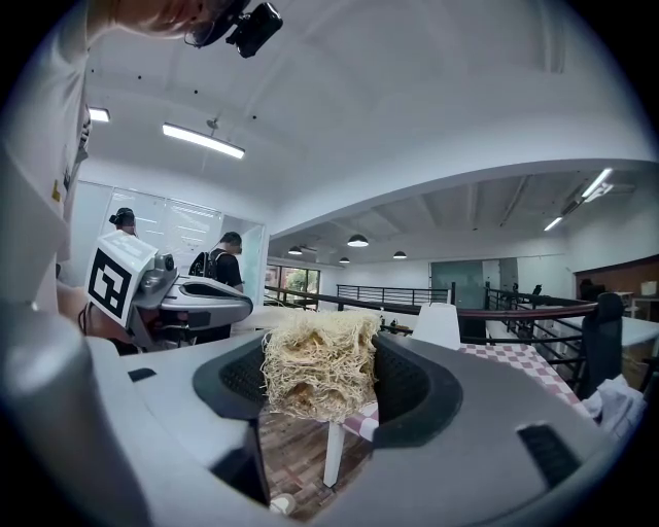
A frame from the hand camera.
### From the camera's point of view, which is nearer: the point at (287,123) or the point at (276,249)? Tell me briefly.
The point at (287,123), it seems.

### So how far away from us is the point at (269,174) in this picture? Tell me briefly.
Looks like 3.23 meters.

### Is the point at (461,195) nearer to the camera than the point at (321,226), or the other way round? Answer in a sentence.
It's the point at (461,195).

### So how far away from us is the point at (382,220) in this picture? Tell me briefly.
Looks like 5.48 meters.

